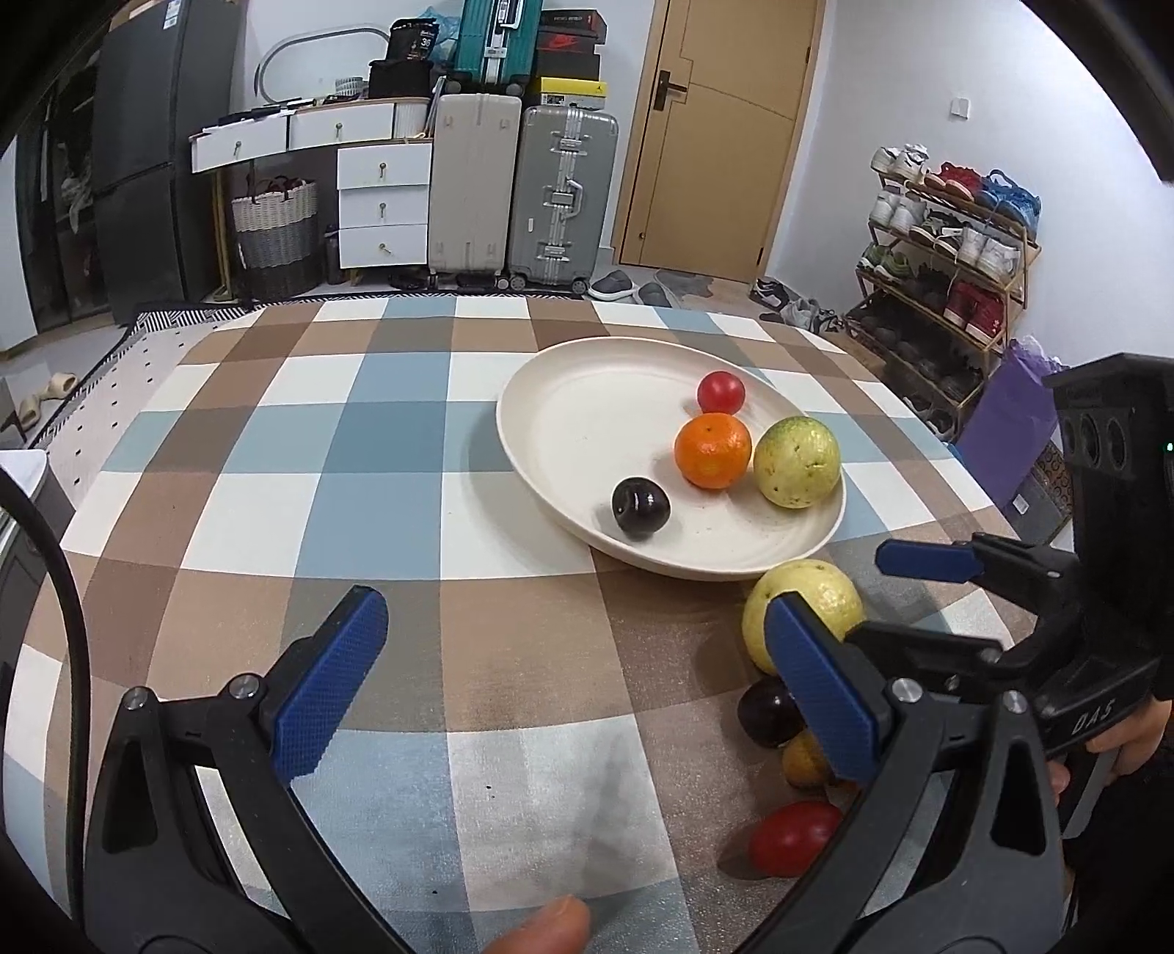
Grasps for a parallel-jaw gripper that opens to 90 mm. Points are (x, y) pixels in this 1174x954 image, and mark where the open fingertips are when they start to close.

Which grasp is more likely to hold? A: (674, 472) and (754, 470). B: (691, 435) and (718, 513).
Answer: B

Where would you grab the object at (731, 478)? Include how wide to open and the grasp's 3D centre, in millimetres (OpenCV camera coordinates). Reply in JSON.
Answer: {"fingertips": [[674, 425], [710, 526]], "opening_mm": 79, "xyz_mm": [61, 5, 234]}

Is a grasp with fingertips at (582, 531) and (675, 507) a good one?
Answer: Yes

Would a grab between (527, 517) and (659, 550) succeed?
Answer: No

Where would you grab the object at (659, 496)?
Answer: [[571, 507], [696, 537]]

